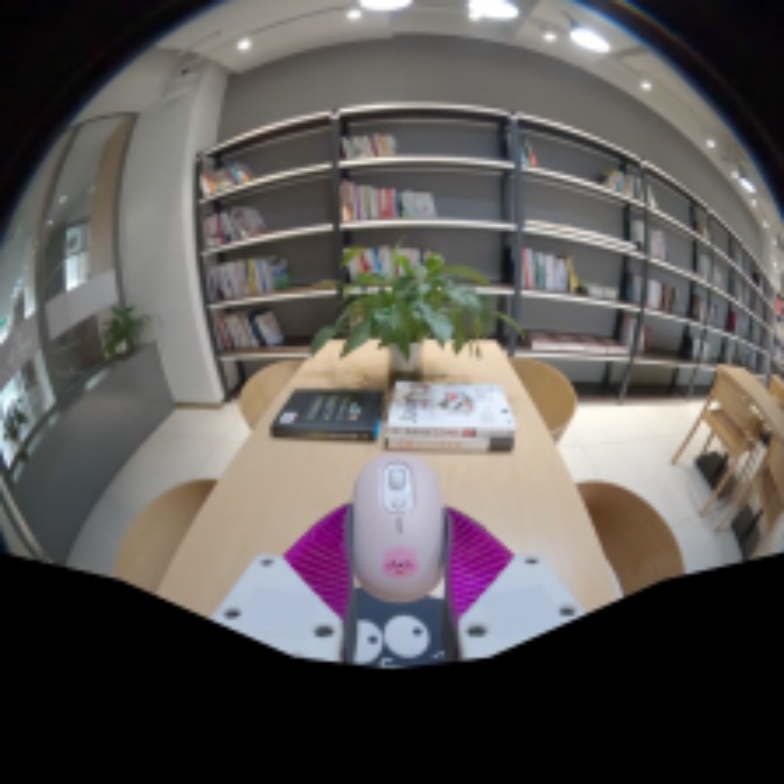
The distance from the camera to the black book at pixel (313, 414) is 69.5 cm.
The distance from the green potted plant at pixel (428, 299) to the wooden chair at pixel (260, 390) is 64.0 cm.
